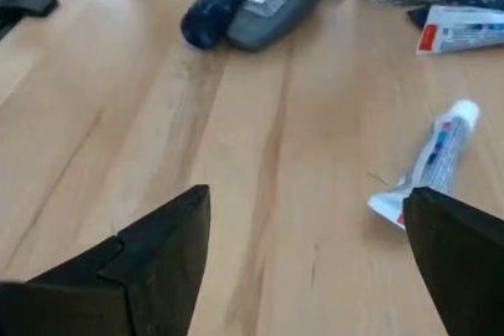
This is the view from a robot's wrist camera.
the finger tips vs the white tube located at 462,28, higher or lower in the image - lower
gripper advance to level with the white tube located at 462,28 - 20.9 centimeters
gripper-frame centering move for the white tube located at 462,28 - right by 13.0 centimeters / up by 2.4 centimeters
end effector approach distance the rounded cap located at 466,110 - 13.3 centimeters
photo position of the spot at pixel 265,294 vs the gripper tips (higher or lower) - lower
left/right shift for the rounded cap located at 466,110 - right by 10.5 centimeters
